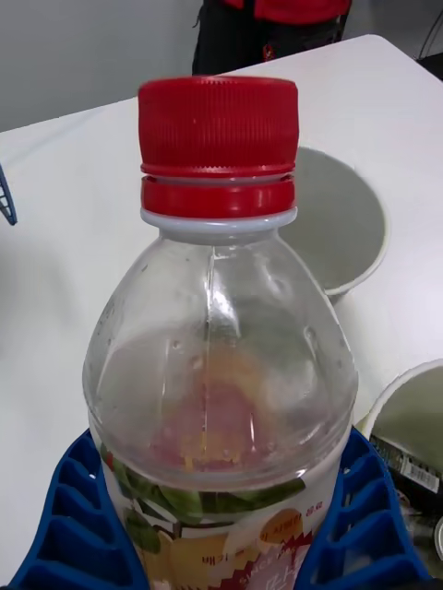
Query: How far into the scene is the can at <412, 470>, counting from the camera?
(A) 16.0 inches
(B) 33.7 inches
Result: (A) 16.0 inches
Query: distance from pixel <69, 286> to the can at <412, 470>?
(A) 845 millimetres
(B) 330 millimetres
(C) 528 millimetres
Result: (C) 528 millimetres
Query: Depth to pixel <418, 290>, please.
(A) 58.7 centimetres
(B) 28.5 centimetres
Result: (A) 58.7 centimetres
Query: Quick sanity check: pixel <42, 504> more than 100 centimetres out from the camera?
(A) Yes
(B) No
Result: (B) No
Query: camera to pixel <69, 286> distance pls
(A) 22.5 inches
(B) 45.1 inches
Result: (A) 22.5 inches
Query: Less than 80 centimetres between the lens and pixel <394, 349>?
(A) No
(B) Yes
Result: (B) Yes
